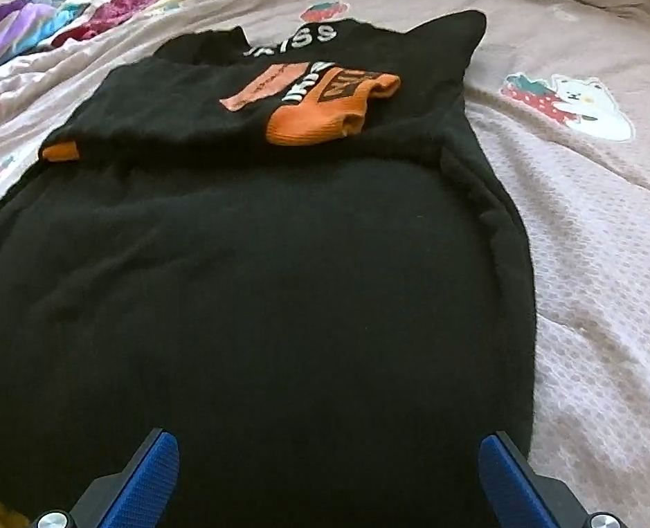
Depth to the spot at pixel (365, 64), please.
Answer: 11.9in or so.
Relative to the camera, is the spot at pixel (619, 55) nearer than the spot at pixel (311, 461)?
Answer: No.
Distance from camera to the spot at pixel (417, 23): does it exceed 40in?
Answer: No.
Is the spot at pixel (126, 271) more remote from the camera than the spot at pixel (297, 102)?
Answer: No.
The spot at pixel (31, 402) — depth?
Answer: Approximately 6.5in.
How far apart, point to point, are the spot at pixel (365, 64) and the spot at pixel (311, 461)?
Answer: roughly 11.1in
